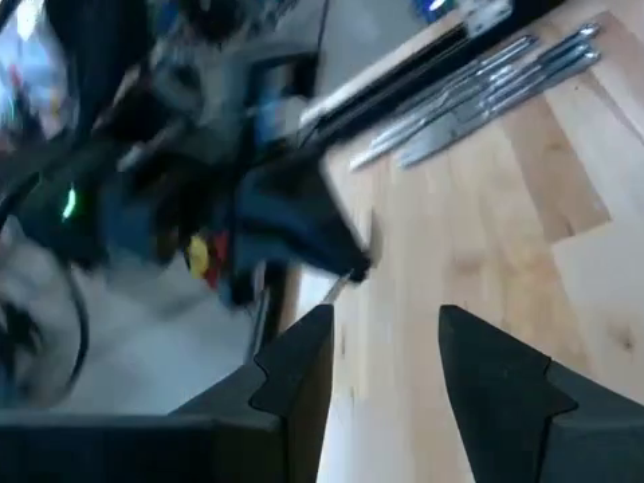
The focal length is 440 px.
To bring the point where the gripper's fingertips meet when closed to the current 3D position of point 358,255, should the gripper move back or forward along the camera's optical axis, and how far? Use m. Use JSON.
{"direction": "forward", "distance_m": 0.132}

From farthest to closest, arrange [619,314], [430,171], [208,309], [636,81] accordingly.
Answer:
1. [208,309]
2. [430,171]
3. [636,81]
4. [619,314]

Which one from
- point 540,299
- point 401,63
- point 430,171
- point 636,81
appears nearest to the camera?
point 540,299

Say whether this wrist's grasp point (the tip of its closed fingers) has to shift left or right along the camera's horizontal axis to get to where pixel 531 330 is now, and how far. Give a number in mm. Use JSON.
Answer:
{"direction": "right", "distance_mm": 120}

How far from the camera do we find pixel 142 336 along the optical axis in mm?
2672

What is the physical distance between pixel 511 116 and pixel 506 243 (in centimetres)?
16.0

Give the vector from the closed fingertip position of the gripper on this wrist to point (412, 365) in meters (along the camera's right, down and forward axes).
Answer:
(0.050, 0.073, 0.213)

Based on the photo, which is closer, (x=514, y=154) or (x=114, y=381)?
(x=514, y=154)

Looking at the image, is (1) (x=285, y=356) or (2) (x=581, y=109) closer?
(1) (x=285, y=356)

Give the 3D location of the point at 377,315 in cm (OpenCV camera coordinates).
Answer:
(4.9, 6.5, 37.6)

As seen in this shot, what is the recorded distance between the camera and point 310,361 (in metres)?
0.072

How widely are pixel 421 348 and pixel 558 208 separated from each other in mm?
148

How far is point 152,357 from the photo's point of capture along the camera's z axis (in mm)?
2420

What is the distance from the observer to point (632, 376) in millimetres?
221

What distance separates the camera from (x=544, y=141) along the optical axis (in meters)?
0.368

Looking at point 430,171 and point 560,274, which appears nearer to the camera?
point 560,274

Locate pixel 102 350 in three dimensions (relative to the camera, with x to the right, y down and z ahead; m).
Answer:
(-1.436, 0.720, 2.943)

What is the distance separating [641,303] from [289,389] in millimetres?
260

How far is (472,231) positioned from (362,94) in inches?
14.60

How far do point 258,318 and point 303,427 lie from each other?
0.412m

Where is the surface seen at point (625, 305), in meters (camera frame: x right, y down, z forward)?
(0.181, 0.038, 0.244)

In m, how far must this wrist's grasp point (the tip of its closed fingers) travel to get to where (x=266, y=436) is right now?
0.066

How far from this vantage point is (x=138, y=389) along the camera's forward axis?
2.301m

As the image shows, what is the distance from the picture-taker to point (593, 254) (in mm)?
277

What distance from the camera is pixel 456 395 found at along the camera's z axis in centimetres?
9.0

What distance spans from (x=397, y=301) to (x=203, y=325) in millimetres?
2050

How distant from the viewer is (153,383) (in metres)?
2.251
